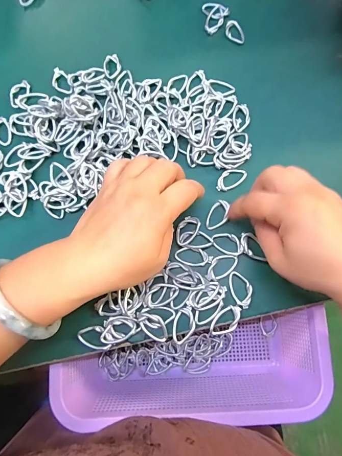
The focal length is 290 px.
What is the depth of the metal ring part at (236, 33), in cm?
32.9
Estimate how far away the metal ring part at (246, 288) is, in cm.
26.1
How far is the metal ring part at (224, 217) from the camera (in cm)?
27.8
